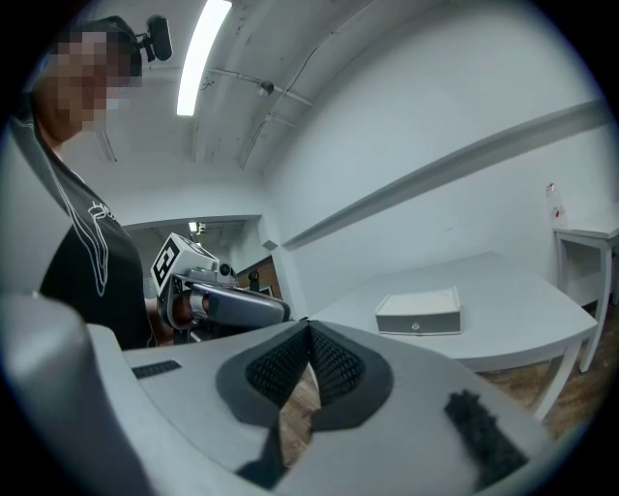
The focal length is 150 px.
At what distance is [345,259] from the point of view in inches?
65.03

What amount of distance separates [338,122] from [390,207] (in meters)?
1.04

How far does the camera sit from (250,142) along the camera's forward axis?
1.88 m

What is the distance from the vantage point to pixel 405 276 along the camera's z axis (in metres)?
0.91

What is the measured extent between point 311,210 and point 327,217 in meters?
0.26

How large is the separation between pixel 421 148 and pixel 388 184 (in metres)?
0.38

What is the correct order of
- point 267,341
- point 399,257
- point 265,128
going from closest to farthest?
point 267,341 < point 399,257 < point 265,128

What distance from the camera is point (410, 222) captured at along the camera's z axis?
107.7 cm

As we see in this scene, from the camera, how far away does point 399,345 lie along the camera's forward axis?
0.07 meters

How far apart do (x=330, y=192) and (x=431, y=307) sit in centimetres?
141.5

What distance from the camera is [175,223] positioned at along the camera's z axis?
1.70m

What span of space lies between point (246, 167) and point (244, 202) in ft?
2.45

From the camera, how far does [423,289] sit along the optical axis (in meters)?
0.59

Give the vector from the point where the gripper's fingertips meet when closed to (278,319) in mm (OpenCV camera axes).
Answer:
(-22, 11, 16)

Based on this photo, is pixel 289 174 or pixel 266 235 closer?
pixel 289 174

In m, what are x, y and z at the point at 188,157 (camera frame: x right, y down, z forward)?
(-2.027, -1.507, 1.762)

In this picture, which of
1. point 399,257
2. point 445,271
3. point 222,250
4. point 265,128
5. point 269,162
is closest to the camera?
point 445,271

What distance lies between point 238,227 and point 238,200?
2.30 m

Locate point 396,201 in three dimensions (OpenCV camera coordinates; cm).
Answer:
(74.9, -41.4, 114.0)

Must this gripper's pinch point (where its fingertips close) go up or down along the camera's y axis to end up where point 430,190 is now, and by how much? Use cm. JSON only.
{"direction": "up", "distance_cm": 50.9}

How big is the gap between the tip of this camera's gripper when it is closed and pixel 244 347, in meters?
0.05

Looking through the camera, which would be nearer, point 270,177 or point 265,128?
point 265,128

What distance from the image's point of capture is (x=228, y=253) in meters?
5.64

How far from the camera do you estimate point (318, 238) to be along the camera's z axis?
1931 millimetres

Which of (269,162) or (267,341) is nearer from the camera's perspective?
(267,341)

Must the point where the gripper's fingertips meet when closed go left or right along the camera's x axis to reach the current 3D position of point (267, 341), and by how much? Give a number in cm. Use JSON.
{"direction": "left", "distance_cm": 1.8}

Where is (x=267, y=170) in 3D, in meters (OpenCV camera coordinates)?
(-0.797, -1.452, 2.462)
